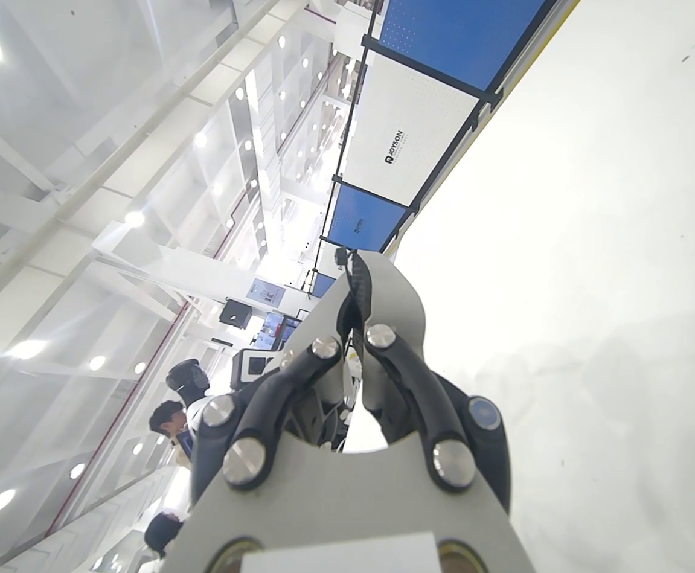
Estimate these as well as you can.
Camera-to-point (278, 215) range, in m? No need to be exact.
6.1m
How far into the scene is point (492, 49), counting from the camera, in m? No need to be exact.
1.4m
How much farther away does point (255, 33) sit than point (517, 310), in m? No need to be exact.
3.8m
